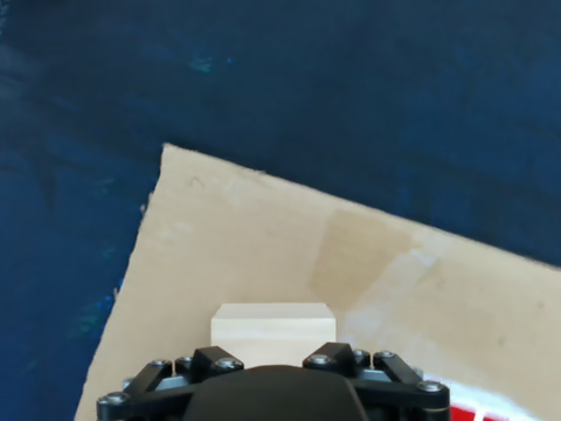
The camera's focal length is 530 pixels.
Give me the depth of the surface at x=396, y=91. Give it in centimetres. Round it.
It's about 33 centimetres away.

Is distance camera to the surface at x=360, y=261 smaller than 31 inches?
yes

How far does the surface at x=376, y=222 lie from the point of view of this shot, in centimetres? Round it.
Depth: 32 centimetres.

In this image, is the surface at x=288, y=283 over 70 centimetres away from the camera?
no

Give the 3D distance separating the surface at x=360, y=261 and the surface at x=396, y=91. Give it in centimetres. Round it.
Straight line: 11 centimetres.

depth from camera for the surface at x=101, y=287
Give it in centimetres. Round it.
32 centimetres, roughly.

